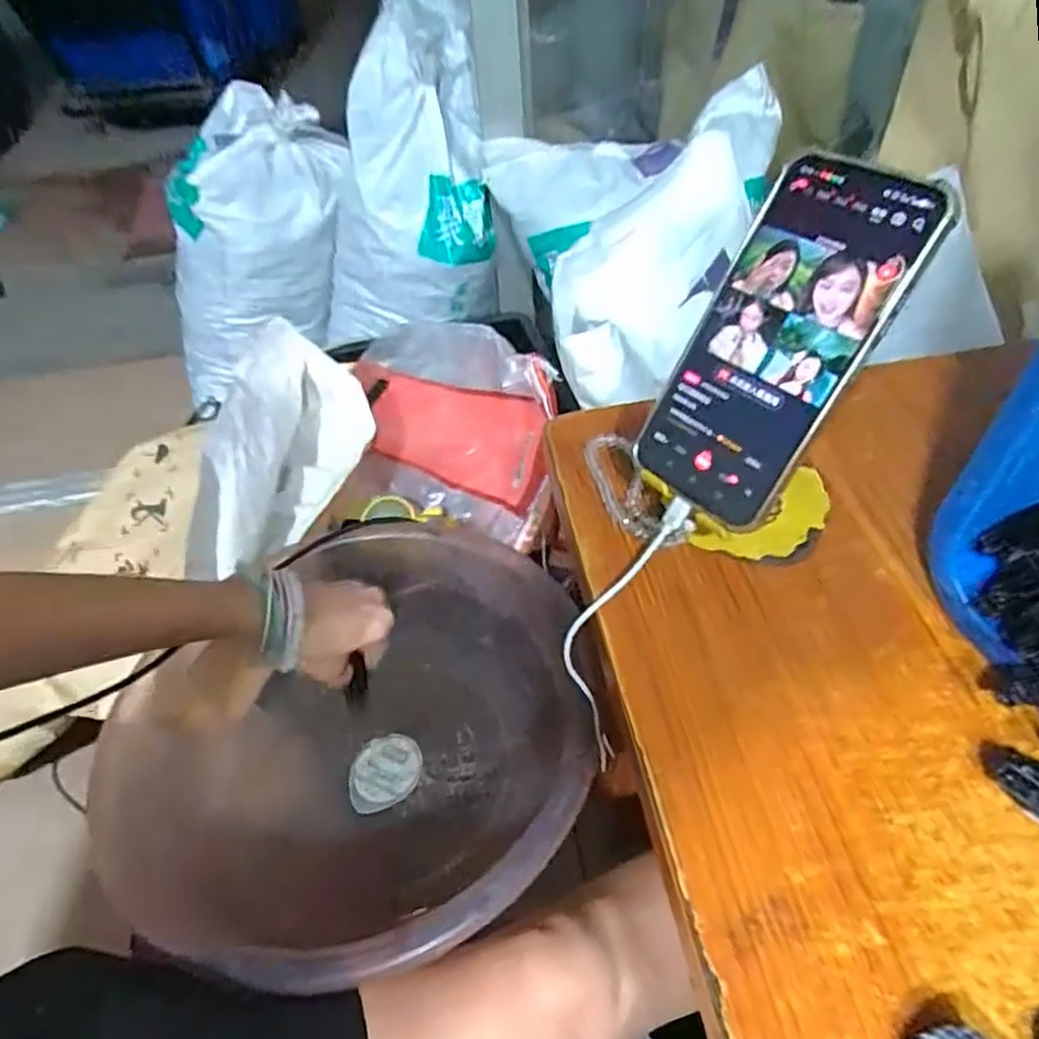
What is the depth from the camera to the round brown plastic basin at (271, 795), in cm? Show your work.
Opposite edges: (94, 756), (597, 756)
Real size across the view ≈ 40.7 cm
Size in pixels = 597 - 94 = 503 px
Focal length ≈ 680 px
Depth = focal length · real size / size in pixels = 680 · 40.7 / 503 = 55.0 cm
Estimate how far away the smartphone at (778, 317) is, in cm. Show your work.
Opposite edges: (887, 169), (675, 496)
Real size across the view ≈ 18.8 cm
Size in pixels = √((887 - 675)² + (496 - 169)²) = 390 px
Depth = focal length · real size / size in pixels = 680 · 18.8 / 390 = 32.8 cm
